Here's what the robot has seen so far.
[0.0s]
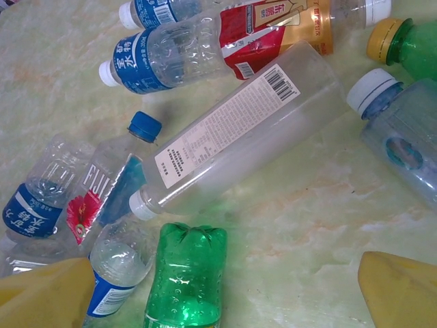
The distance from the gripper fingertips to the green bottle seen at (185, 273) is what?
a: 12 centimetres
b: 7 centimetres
a

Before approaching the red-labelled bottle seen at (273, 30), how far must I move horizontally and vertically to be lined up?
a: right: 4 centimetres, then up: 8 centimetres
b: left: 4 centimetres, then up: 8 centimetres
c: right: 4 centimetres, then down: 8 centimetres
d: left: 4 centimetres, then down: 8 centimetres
a

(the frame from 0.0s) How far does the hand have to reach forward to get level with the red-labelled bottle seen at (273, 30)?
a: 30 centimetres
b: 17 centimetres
b

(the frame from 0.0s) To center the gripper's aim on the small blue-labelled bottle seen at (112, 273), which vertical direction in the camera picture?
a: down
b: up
a

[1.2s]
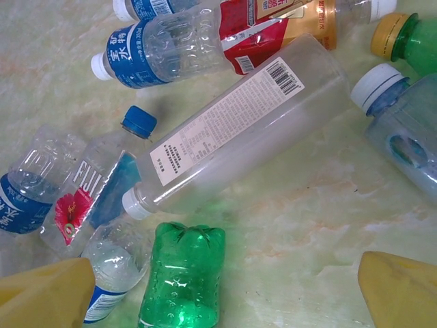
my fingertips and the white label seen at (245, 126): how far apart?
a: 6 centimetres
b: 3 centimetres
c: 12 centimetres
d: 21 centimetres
c

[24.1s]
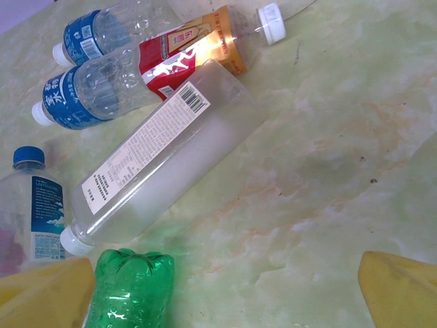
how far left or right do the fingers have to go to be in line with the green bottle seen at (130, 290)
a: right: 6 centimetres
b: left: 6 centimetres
b

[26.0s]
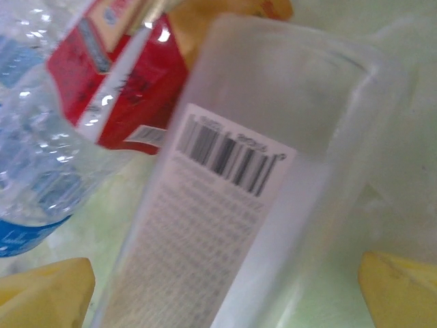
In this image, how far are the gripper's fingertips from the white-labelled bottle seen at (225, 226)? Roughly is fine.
4 centimetres

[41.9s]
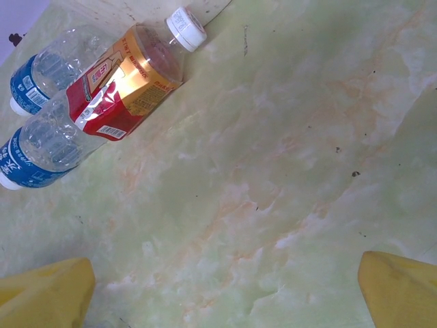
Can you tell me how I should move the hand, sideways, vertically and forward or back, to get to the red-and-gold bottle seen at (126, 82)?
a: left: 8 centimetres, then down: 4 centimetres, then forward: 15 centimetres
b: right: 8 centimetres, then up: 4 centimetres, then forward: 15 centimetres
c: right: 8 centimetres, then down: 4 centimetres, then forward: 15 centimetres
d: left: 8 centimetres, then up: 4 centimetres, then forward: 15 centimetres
d

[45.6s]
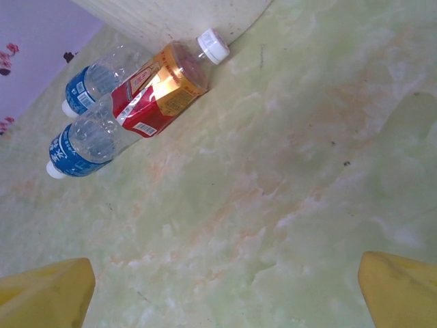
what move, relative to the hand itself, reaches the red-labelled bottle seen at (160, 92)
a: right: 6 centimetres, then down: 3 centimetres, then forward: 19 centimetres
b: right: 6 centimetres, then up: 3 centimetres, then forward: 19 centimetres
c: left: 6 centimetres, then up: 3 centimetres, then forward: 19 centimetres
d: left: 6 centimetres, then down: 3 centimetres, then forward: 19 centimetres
c

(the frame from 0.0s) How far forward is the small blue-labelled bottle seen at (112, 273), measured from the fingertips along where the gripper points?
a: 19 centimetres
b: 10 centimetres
b

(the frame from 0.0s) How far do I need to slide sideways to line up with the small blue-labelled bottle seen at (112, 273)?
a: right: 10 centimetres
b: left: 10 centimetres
b

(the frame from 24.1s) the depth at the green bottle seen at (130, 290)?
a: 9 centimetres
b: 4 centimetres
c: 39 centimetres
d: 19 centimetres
d

